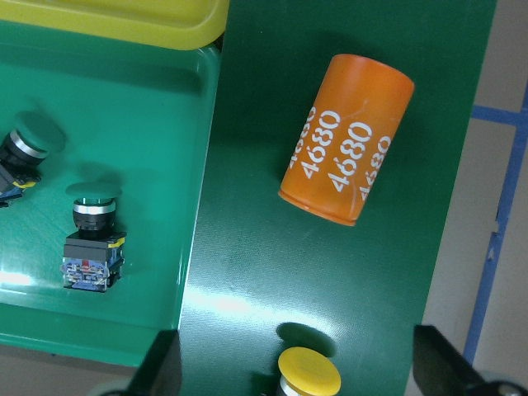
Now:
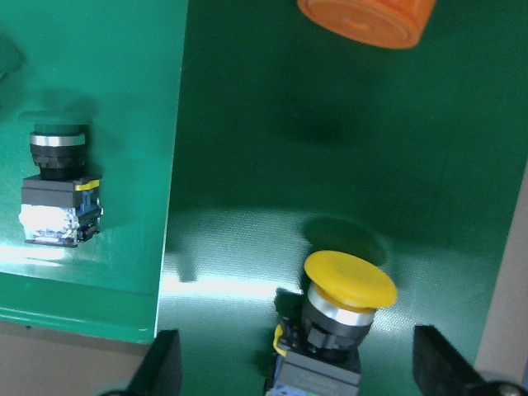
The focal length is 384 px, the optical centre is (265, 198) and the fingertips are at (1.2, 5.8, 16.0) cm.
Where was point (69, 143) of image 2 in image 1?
[104, 211]
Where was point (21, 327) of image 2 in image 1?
[47, 354]
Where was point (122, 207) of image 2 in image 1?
[140, 258]
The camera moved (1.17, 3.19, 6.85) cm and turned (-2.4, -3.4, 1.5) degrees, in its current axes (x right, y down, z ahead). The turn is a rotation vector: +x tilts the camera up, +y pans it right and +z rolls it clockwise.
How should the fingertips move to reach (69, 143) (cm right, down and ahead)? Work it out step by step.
Match in image 1: (104, 211)
Lens distortion: small
Corrected for the turn = (104, 211) rotated by (2.4, 3.4, -1.5) degrees = (130, 199)
Parallax in x = 130 - 69 = 61 px
Pixels from centre = 130 - 265 = -135 px
Depth = (focal length · move right - pixels from centre · move ahead) / parallax = (384 · 1.17 - (-135) · 6.85) / 61 = (449.28 - (-924.75)) / 61 = 1374.03 / 61 = 22.5 cm
Right of the camera = (x - centre x) · depth / focal length = (69 - 265) · 22.5 / 384 = -11.5 cm
Down from the camera = (y - centre y) · depth / focal length = (143 - 198) · 22.5 / 384 = -3.2 cm
From the fingertips = (right, down, depth) - fingertips = (-11.5, -3.2, 22.5) - (1.2, 5.8, 16.0) = (-12.7, -9.0, 6.5) cm
Would closing now pinch that exact spot? no
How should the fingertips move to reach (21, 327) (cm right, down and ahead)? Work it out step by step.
Match in image 1: (47, 354)
Lens distortion: small
Corrected for the turn = (47, 354) rotated by (2.4, 3.4, -1.5) degrees = (83, 336)
Parallax in x = 83 - 21 = 62 px
Pixels from centre = 83 - 265 = -182 px
Depth = (focal length · move right - pixels from centre · move ahead) / parallax = (384 · 1.17 - (-182) · 6.85) / 62 = (449.28 - (-1246.7)) / 62 = 1695.98 / 62 = 27.4 cm
Right of the camera = (x - centre x) · depth / focal length = (21 - 265) · 27.4 / 384 = -17.4 cm
Down from the camera = (y - centre y) · depth / focal length = (327 - 198) · 27.4 / 384 = 9.2 cm
From the fingertips = (right, down, depth) - fingertips = (-17.4, 9.2, 27.4) - (1.2, 5.8, 16.0) = (-18.6, 3.4, 11.4) cm
Would closing now pinch that exact spot? no
